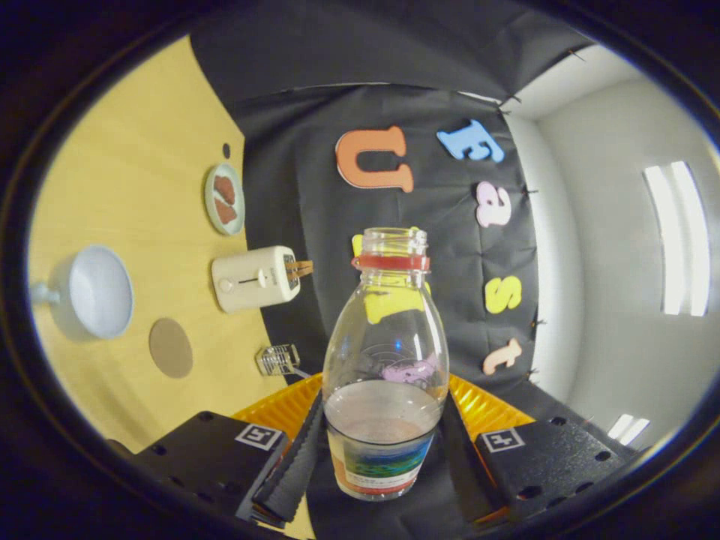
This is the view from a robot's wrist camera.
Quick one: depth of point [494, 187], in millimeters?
Approximately 1031 millimeters.
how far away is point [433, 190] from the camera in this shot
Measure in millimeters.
Approximately 947 millimeters.
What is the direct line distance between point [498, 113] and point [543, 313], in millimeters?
Approximately 1455 millimeters.
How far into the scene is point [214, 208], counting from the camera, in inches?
Approximately 18.8 inches.
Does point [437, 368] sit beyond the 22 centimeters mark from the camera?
No.
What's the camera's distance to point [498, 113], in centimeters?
Approximately 100.2 centimeters.
